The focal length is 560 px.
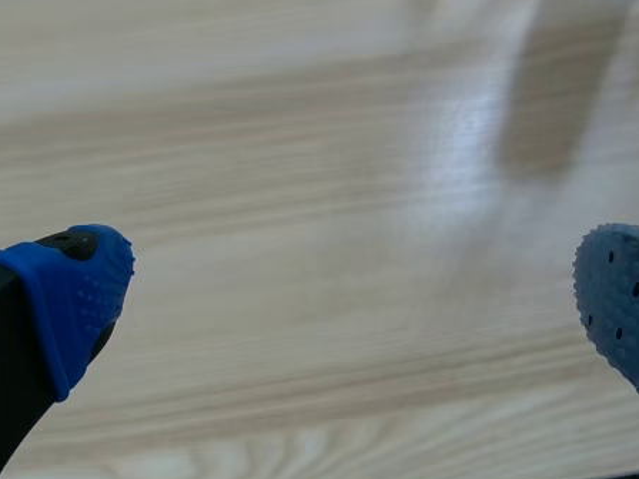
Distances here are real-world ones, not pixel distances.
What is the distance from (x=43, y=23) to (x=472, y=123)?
0.744 ft

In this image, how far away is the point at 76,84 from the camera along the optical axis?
276mm

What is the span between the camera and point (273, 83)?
27.2 centimetres

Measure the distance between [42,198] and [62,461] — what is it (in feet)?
0.383

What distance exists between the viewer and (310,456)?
0.726 feet

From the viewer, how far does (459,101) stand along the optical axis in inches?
10.41

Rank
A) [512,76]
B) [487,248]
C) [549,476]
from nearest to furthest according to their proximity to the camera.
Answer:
[549,476] → [487,248] → [512,76]

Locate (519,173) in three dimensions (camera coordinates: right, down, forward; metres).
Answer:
(0.090, -0.030, 0.252)

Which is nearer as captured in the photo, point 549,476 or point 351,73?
point 549,476

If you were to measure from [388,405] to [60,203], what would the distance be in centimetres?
17.3

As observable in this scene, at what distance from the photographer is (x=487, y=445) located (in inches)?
8.65

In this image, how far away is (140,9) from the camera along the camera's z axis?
289mm

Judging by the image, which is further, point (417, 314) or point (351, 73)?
point (351, 73)

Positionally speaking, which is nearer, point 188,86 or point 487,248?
point 487,248

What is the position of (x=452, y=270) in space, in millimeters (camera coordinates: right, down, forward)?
(57, 13, 241)

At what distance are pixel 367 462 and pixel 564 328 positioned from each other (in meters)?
0.097

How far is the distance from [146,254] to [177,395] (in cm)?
6.3

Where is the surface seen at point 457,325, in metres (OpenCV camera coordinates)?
(0.057, 0.036, 0.234)

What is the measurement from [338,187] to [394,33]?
87mm

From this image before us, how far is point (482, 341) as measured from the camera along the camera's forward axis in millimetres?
232

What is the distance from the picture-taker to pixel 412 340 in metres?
0.233

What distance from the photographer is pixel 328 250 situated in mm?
246

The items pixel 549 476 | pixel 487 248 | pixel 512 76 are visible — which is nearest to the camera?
pixel 549 476
